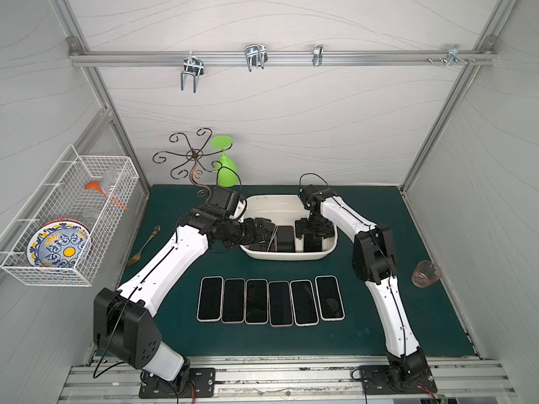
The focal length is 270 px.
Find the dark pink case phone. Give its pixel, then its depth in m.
(328, 288), 0.934 m
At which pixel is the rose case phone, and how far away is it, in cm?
(234, 291), 92.0 cm
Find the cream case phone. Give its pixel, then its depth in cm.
(302, 296), 90.4 cm
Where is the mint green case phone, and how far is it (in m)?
(256, 302), 0.890 m
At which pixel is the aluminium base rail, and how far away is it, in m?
(315, 380), 0.764 m
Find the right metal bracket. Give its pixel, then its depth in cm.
(453, 54), 78.1 cm
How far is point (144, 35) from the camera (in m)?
0.797
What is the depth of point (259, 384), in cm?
75.8
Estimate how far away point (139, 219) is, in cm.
118.5
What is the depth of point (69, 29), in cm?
75.8
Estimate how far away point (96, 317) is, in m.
0.441
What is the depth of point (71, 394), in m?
0.731
